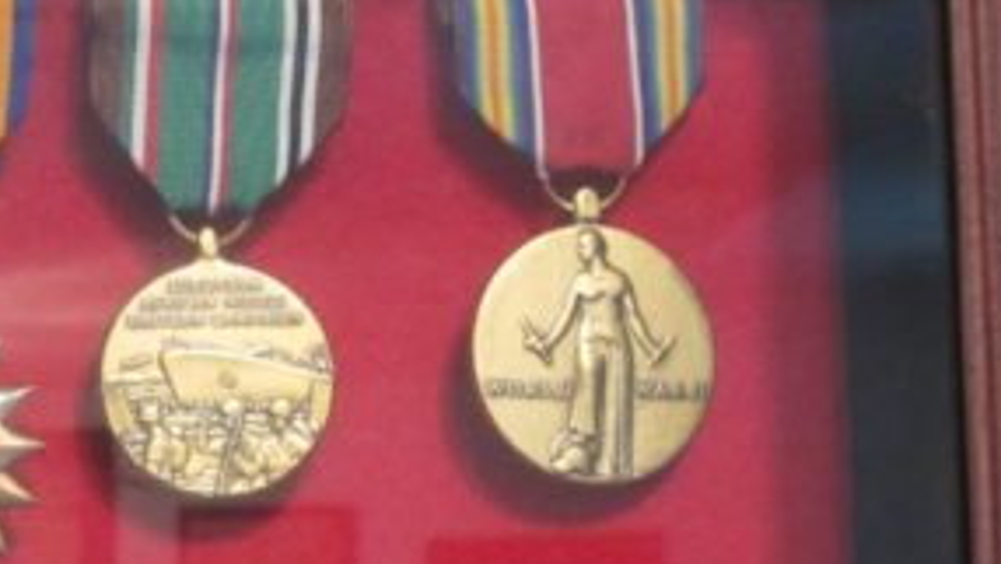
Depth of the green and brown striped ribbon located at (218, 64) from the viewer?
Approximately 0.527 m.
What's the depth of the bronze medal disc located at (593, 355) in this frame?
Roughly 0.527 m from the viewpoint.
Measure how far the bronze medal disc located at (593, 355) and the gold medal pendant located at (586, 282) are from each other.
Estimated: 0.011 m.
How far into the scene is the gold medal pendant located at (586, 282), counting from the camera?
I'd say 0.530 m.
Between the spot at (831, 292) and the green and brown striped ribbon located at (218, 64), how far is it?
Close to 0.087 m.
In three-dimensional space, how far apart are the spot at (327, 481) and the spot at (505, 429)?
~0.025 m
I want to know how far the spot at (831, 292) is from the camera.
It's about 0.524 m away.
